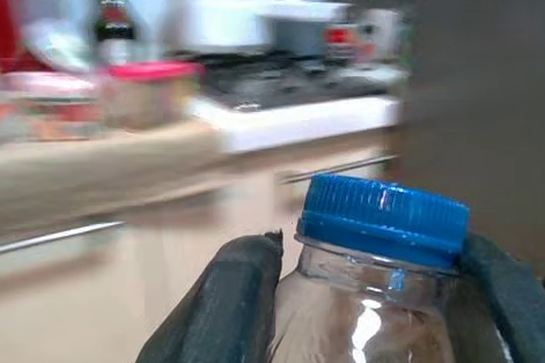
estimated width of the blue cap near column 376, row 217 (cm)	1.4
the blue cap near column 376, row 217 length (cm)	3.2
